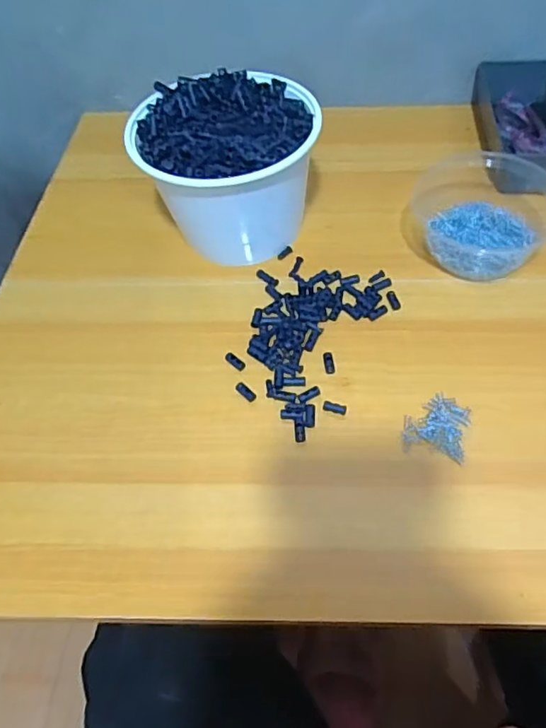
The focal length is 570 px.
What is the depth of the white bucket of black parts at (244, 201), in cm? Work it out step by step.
Edges: (122, 137), (318, 137)
True size ≈ 18.4 cm
Size in pixels = 318 − 122 = 196 px
Distance = focal length × true size / size in pixels = 570 × 18.4 / 196 = 53.5 cm
